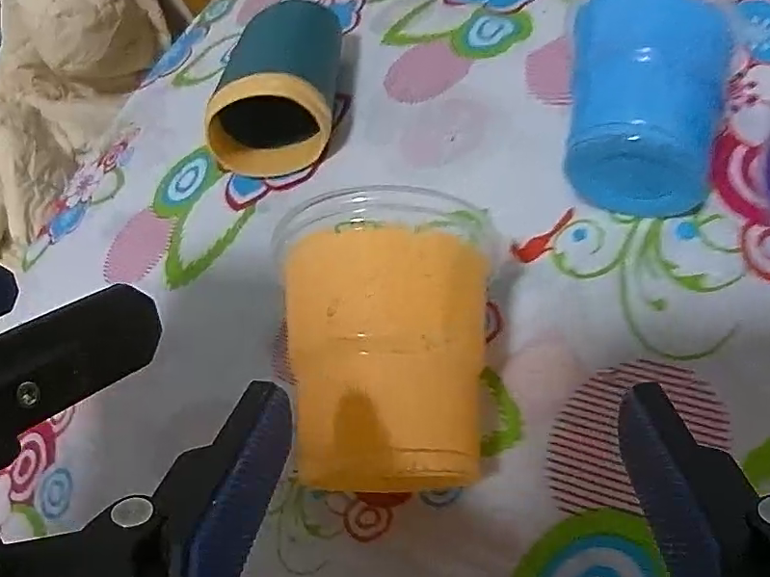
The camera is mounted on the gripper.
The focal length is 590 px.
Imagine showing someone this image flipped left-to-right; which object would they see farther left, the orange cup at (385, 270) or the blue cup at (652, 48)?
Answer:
the blue cup
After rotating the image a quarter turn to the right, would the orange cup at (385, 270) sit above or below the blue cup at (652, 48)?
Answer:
above
